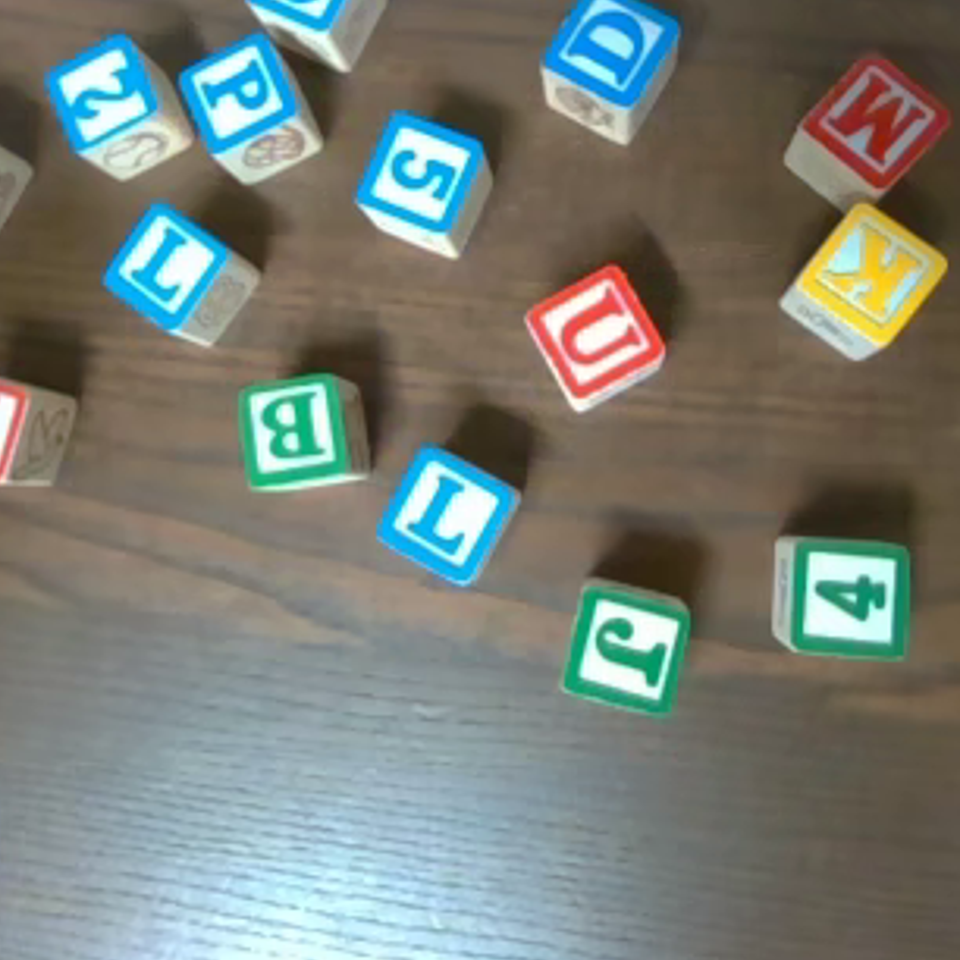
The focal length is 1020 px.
Operator: Can I get the width of the scattered letter cubes? Roughly is fine.
Robot: 3 centimetres
